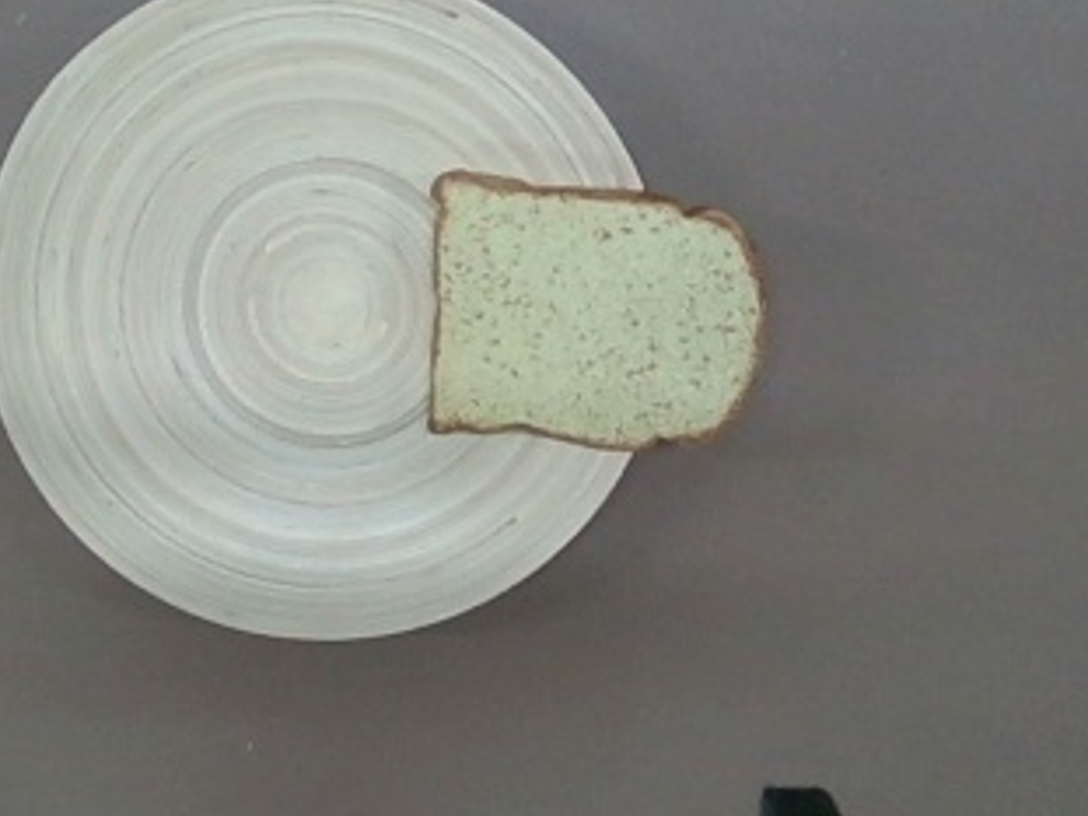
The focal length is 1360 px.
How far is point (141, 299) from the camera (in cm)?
61.2
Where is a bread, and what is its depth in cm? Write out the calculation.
Position in the image: (589, 320)
Edges: (435, 303), (760, 331)
Span in the image = √((760 - 435)² + (331 - 303)²) = 326 px
Real span ≈ 13.9 cm
Depth = focal length · real span / span in the image = 1360 · 13.9 / 326 = 58.0 cm
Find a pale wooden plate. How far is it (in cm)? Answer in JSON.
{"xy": [197, 320], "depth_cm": 61.8}
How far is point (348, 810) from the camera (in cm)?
66.8
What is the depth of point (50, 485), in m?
0.605
